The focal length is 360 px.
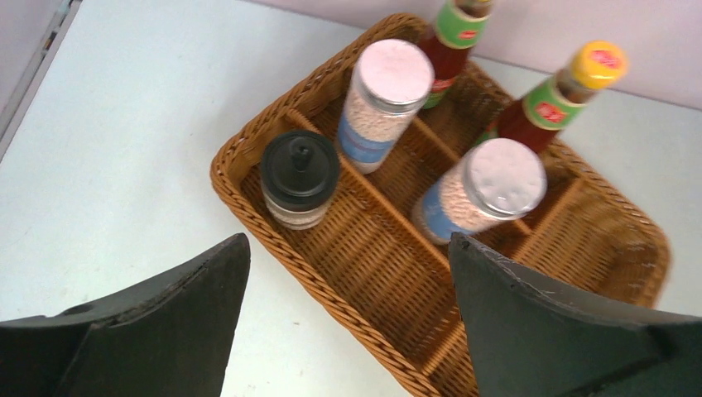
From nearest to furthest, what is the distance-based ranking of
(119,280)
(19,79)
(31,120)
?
1. (119,280)
2. (31,120)
3. (19,79)

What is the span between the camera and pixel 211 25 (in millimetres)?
433

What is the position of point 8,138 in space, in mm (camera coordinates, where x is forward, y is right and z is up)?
(373, -364, 65)

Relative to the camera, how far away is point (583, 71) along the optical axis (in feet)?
0.791

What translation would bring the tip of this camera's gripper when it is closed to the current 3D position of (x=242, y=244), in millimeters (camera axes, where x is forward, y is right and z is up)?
(-9, -42, 0)

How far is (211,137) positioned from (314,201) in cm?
18.8

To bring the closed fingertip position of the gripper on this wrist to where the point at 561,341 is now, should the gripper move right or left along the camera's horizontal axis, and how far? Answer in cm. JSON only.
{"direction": "right", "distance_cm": 4.3}

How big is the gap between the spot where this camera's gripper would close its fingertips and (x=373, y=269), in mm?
229

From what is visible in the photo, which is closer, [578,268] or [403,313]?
[403,313]

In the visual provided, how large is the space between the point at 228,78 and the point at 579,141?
44.8 cm

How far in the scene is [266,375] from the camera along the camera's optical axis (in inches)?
13.28

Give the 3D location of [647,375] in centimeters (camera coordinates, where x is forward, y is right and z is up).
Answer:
(5.4, 4.5, -2.7)

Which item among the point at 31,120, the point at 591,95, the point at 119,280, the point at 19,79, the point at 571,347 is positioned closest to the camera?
the point at 571,347

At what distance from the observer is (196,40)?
0.425 m

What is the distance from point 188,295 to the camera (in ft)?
0.305

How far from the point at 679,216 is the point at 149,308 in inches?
23.09

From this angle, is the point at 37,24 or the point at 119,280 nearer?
the point at 119,280

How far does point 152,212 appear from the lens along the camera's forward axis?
0.364m

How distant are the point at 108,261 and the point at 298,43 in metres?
0.323

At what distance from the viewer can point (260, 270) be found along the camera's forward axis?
1.189 feet

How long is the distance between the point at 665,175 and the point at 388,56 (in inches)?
17.07

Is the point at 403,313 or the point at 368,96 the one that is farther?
the point at 403,313

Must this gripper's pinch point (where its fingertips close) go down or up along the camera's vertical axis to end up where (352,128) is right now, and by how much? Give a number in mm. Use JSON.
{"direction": "up", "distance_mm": 80}

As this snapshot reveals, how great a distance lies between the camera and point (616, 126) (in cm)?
47.1

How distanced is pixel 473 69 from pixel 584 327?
382 mm

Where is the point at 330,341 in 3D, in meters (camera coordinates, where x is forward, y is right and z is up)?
(0.353, -0.022, -0.141)

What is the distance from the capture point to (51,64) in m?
0.394
